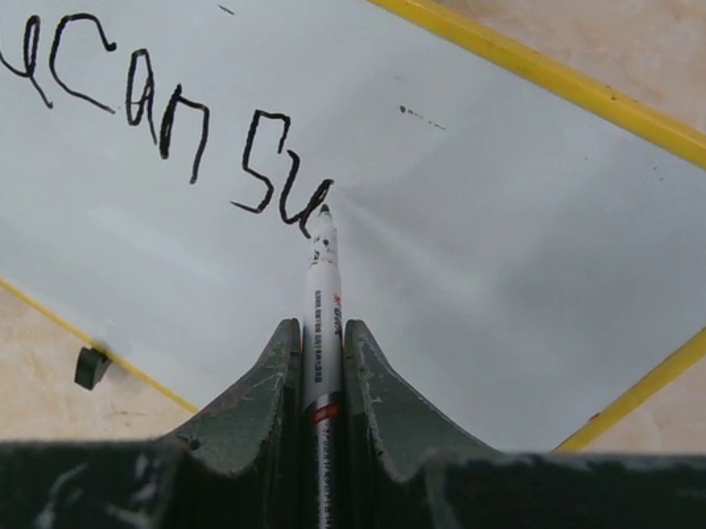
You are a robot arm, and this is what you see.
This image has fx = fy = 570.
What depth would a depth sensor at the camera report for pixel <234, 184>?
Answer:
8.5in.
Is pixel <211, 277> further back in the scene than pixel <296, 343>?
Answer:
Yes.
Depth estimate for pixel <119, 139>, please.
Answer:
9.0in.
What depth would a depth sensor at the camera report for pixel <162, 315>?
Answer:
11.8in.
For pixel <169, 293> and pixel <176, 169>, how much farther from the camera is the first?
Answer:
2.3in.
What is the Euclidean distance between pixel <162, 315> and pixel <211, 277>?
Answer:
2.2in.
